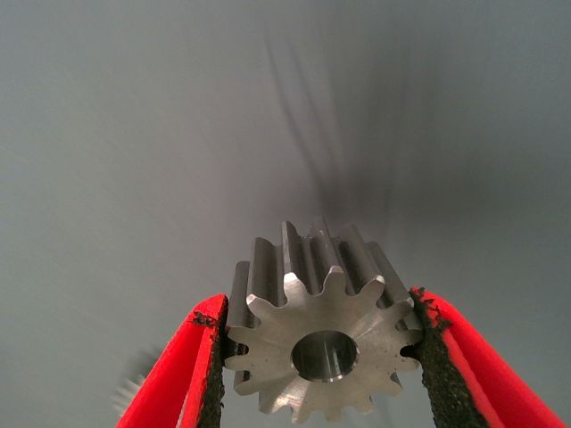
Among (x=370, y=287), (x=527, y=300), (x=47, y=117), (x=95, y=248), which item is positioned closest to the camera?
(x=370, y=287)

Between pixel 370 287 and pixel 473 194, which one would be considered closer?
pixel 370 287

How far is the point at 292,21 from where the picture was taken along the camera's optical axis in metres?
0.16

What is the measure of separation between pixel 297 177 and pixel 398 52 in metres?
0.08

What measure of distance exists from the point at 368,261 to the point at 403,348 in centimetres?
2.6

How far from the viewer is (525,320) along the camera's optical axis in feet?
0.72

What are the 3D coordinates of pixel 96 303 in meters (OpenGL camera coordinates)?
(-0.109, -0.053, -0.191)

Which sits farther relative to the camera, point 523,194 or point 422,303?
point 523,194

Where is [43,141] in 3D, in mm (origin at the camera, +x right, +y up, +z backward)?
(-121, 33, -165)

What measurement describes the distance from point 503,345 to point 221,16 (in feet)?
0.84

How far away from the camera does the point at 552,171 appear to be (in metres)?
0.19

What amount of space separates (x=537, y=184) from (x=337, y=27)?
0.14m

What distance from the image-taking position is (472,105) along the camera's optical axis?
0.587 ft

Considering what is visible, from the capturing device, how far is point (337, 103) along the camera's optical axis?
174 millimetres

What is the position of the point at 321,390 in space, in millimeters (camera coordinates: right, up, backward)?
(8, -46, -87)

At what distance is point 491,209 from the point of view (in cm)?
19.7

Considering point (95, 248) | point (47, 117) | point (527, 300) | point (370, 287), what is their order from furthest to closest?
1. point (527, 300)
2. point (95, 248)
3. point (47, 117)
4. point (370, 287)

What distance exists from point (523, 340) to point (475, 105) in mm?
157

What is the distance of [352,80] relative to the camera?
0.17m

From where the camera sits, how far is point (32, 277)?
0.599 ft

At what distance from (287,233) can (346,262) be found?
17 mm

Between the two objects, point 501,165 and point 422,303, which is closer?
point 422,303

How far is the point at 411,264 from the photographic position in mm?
202
